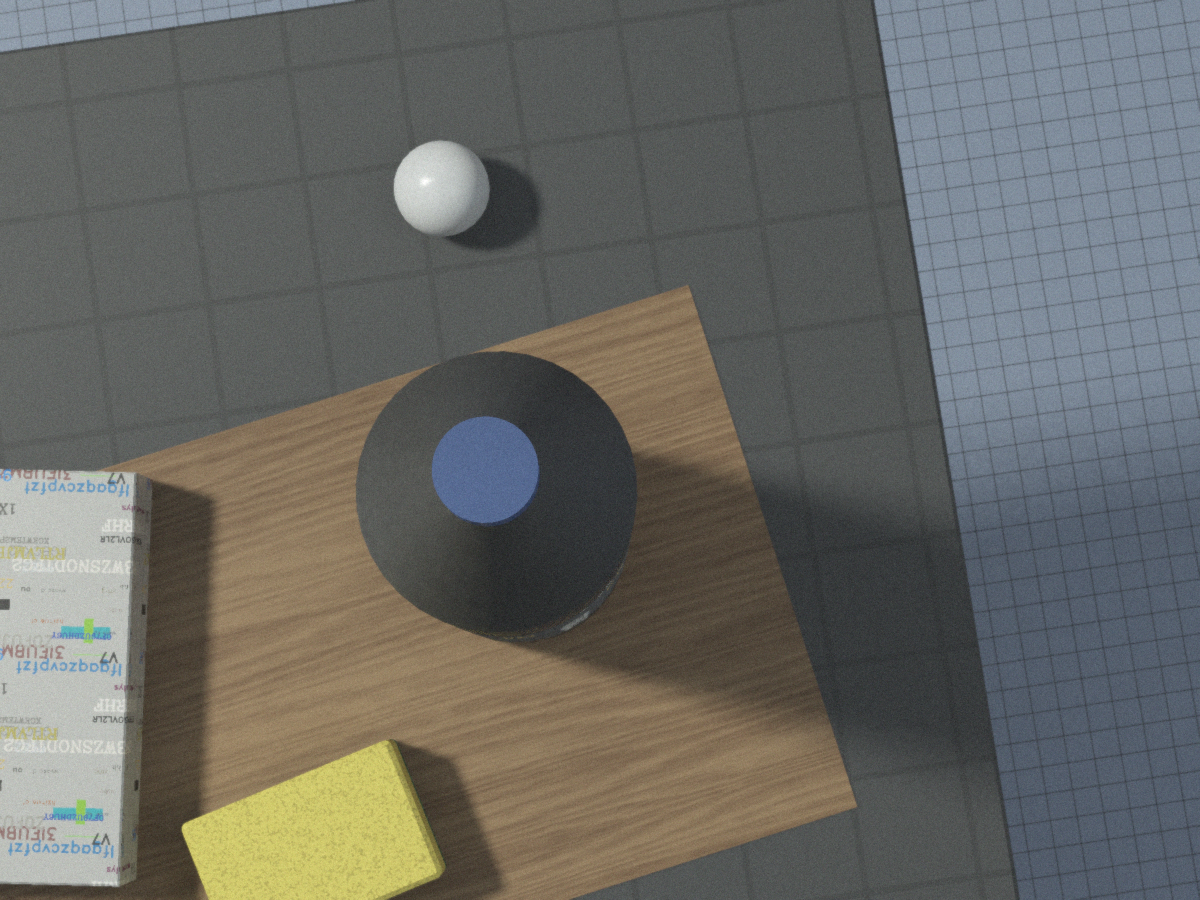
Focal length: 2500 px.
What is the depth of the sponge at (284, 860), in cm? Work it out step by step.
Actual span: about 8.9 cm
Edge pixels: (207, 893), (421, 805)
Span in the image = sqrt((421 - 207)^2 + (893 - 805)^2) = 231 px
Depth = focal length * actual span / span in the image = 2500 * 8.9 / 231 = 96.3 cm
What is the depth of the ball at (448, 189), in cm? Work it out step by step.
Actual span: about 3.8 cm
Edge pixels: (394, 189), (489, 189)
Span in the image = 489 - 394 = 95 px
Depth = focal length * actual span / span in the image = 2500 * 3.8 / 95 = 100.0 cm
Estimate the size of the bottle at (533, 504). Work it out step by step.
Actual span: about 8.7 cm
Edge pixels: (363, 448), (630, 537)
Span in the image = sqrt((630 - 363)^2 + (537 - 448)^2) = 281 px
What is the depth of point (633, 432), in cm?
101.6
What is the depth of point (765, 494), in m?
1.014
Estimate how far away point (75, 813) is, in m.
0.966
